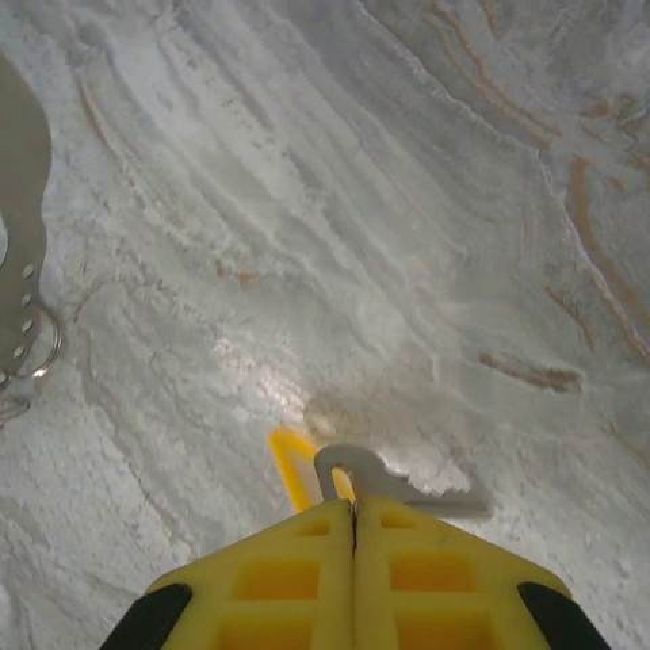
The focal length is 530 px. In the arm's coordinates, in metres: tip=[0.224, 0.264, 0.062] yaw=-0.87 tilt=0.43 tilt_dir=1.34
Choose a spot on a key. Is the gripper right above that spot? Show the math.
Key: at (381, 477)
Where the gripper would land: (401, 442)
Error right in the picture ≈ -0.005 m
Error up in the picture ≈ -0.010 m
Picture right, in the arm's axes = (cos(yaw), sin(yaw)) = (cos(-0.87), sin(-0.87)) = (0.645, -0.764)
Picture up, in the arm's axes = (-sin(yaw), cos(yaw)) = (0.764, 0.645)
Move = error right × picture right + error up × picture up = -0.005 × (0.645, -0.764) + (-0.010) × (0.764, 0.645) = (-0.011, -0.003) m
Goal = tip + move = (0.224, 0.264) + (-0.011, -0.003) = (0.213, 0.261) m
Distance to move = √((-0.011)² + (-0.003)²) = 0.011 m
Lined up (within 0.02 m)? 0.011 < 0.02, so yes
